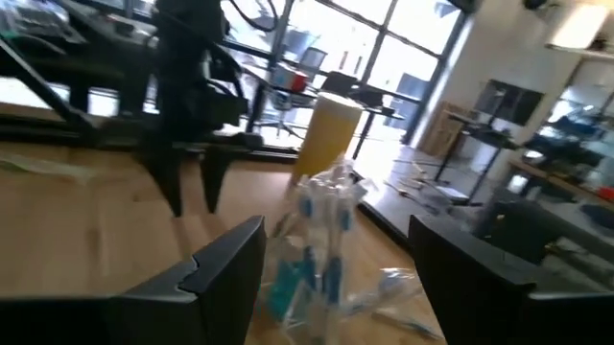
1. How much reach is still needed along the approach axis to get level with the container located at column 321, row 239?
about 15.5 centimetres
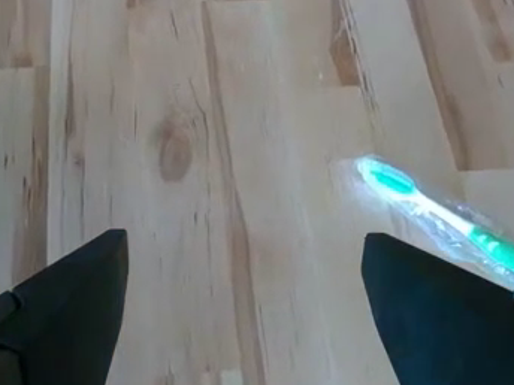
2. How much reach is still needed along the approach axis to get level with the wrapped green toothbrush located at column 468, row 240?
about 13.0 centimetres
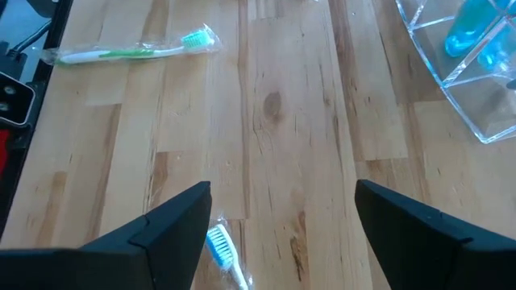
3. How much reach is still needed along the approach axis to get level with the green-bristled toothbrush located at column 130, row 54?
about 20.1 centimetres
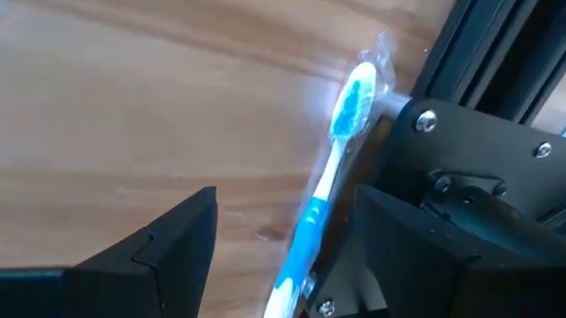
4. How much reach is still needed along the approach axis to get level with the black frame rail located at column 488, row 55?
about 5.0 centimetres
